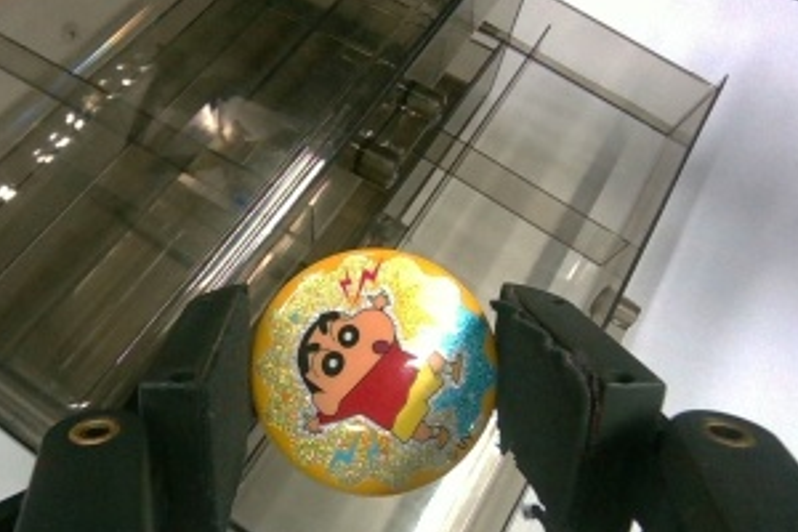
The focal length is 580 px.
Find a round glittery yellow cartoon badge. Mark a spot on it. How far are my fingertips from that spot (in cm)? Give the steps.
Where the fingertips would meet: pixel (368, 350), depth ≈ 11.4 cm
Round glittery yellow cartoon badge: pixel (371, 344), depth ≈ 8.7 cm
Ahead = object depth − fingertip depth = 8.7 − 11.4 = -2.7 cm
Right of the fingertips ≈ -0.2 cm
Down from the fingertips ≈ -0.3 cm
Total distance = √(ahead² + right² + down²) = √((-2.7)² + (-0.2)² + (-0.3)²) = 2.7 cm
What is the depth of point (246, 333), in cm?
9.4
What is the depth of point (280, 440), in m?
0.089
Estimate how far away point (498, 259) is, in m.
0.242
